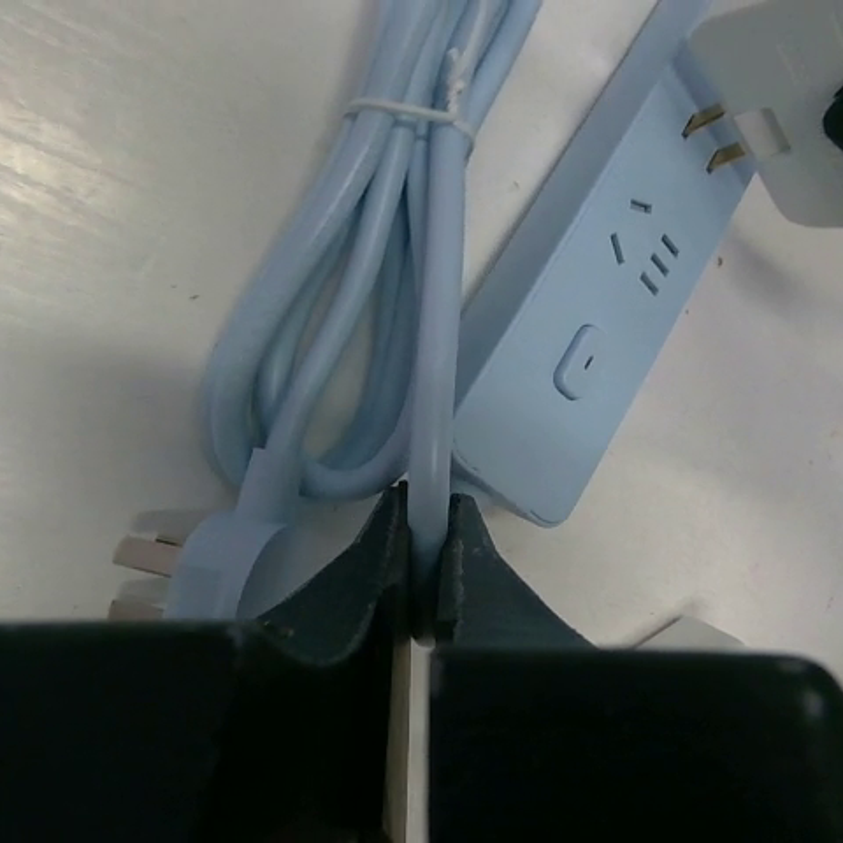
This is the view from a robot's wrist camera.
Along the gripper's pointing direction, would the white plug adapter lie beyond a 4 centimetres advance?
Yes.

What's the sideways correction so the jaws line up with the white plug adapter, in centimeters?
right by 7.1

